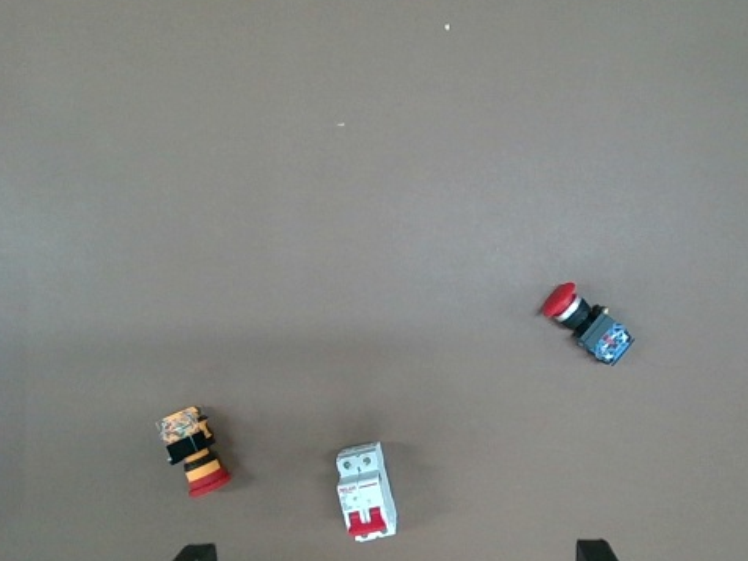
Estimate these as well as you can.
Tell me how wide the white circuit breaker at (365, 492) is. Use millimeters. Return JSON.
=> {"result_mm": 40}
